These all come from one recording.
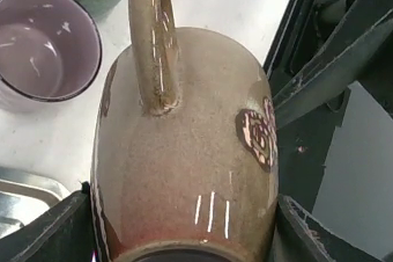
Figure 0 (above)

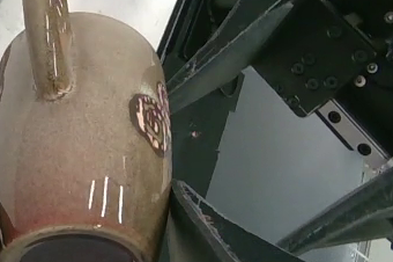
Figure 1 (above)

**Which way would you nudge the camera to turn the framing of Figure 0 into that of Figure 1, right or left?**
Right.

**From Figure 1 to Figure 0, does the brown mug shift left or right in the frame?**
Right.

